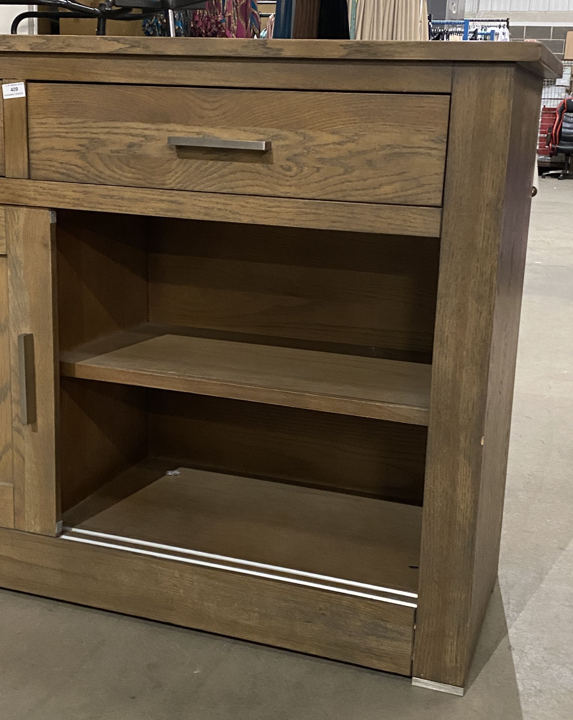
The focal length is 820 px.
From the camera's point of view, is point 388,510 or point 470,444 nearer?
point 470,444

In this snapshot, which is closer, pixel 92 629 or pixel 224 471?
pixel 92 629

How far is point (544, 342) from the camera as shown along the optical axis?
10.7ft

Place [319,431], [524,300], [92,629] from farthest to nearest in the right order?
[524,300]
[319,431]
[92,629]

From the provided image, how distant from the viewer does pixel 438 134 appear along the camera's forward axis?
104 centimetres

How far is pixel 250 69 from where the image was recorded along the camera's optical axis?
1.10 meters

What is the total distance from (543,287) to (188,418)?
2.97 meters

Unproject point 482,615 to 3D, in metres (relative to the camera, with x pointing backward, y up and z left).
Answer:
(-1.39, -0.43, -0.33)

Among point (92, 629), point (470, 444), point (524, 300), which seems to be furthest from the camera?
point (524, 300)

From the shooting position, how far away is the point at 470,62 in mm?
1001

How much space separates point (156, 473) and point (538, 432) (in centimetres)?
115

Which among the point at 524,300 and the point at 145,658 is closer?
the point at 145,658

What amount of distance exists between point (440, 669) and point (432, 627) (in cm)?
7

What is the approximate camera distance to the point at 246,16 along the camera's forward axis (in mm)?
1456

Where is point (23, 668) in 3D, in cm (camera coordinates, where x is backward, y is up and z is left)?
(-123, -46, 39)

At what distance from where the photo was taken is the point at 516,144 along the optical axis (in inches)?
43.6

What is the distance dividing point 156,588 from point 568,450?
4.20ft

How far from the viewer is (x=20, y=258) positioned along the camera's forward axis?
4.21 ft

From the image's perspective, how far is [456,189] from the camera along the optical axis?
1.04 metres

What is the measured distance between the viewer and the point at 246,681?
1.22m

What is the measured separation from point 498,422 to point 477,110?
1.66 ft

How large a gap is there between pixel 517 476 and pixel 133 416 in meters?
0.96

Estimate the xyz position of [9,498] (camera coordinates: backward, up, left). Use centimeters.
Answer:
(-138, -23, 47)
